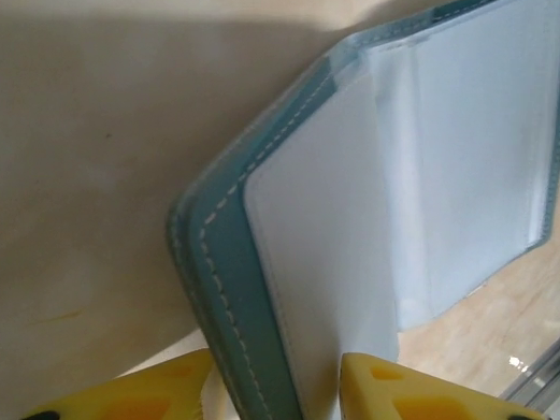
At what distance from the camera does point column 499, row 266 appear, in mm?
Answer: 162 millimetres.
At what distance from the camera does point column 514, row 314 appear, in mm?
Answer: 213 millimetres.
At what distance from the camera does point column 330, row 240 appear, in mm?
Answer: 86 millimetres.
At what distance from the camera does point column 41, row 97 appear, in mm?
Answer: 71 millimetres.
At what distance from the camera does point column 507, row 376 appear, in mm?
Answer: 236 millimetres.
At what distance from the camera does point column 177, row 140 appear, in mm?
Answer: 86 millimetres.
